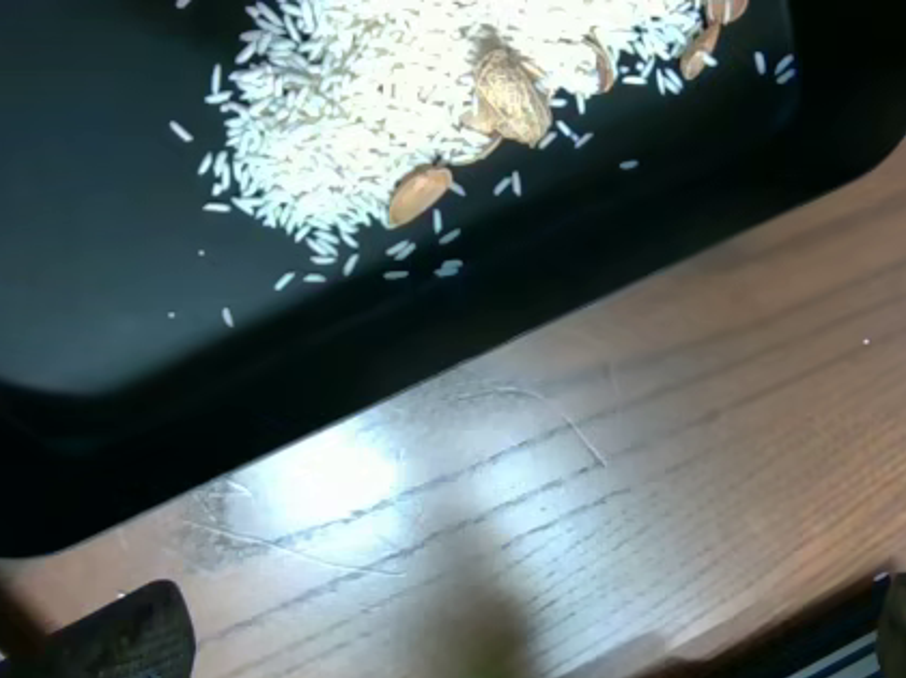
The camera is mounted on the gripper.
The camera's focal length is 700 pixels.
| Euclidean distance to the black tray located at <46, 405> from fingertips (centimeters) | 17 |
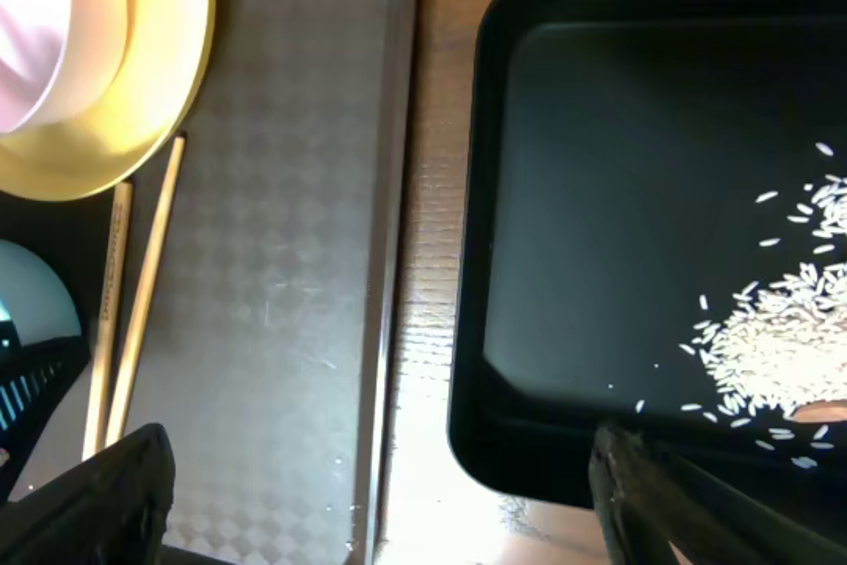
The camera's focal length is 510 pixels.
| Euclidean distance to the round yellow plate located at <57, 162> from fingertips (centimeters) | 24 |
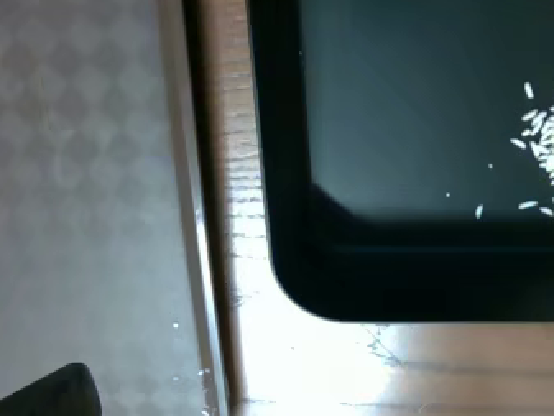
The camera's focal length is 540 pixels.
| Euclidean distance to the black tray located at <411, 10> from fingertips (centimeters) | 14 |
